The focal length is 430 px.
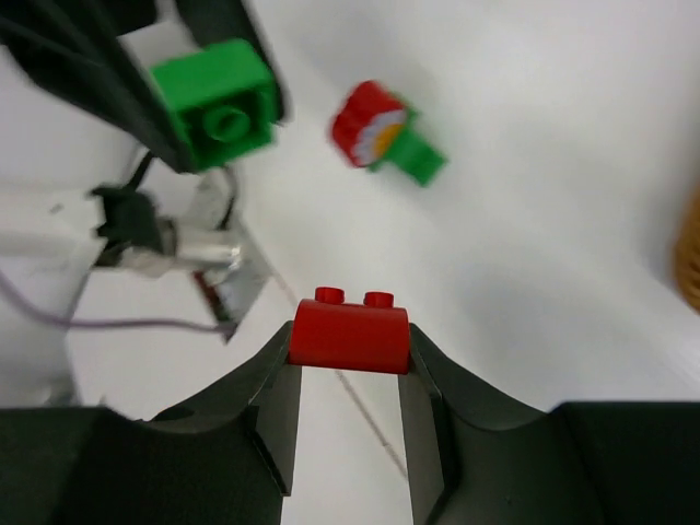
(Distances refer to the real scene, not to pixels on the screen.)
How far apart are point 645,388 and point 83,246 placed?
1.559ft

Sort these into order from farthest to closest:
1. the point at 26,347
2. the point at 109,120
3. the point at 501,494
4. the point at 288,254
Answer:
the point at 26,347 > the point at 288,254 > the point at 109,120 > the point at 501,494

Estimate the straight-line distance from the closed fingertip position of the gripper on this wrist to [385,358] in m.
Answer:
0.04

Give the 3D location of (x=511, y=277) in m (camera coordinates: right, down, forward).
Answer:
(0.116, 0.007, 0.326)

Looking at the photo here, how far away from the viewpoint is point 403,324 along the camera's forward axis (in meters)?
0.12

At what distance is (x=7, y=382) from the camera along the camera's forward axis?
1.01m

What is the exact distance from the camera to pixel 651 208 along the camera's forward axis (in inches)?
10.60

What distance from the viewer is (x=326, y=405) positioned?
1.439 ft

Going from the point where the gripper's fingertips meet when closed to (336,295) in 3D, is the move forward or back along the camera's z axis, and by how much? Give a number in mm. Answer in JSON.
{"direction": "back", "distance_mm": 19}

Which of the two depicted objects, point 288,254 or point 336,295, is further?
point 288,254

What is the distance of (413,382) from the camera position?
105 millimetres

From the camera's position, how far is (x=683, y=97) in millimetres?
260

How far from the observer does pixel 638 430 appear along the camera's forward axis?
1.29 inches

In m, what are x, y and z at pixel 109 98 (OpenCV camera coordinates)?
(-0.082, -0.056, 0.140)

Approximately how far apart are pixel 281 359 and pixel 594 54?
0.31 metres

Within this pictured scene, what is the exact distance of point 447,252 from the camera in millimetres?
360

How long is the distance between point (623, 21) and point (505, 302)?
205 millimetres

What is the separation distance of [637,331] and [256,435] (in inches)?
10.98

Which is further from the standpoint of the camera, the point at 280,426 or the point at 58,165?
the point at 58,165

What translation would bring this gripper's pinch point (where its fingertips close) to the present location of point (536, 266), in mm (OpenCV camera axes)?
(133, -23, 165)

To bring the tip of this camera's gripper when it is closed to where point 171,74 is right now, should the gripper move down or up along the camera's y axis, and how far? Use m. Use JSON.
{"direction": "up", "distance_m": 0.080}

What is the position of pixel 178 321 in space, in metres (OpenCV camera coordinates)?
(-0.263, 0.078, 0.629)

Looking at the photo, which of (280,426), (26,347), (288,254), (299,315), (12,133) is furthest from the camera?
(26,347)

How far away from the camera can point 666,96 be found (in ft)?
0.87

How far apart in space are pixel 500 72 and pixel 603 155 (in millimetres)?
105

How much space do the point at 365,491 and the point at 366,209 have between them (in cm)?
26.7

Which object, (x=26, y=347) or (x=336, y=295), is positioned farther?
(x=26, y=347)
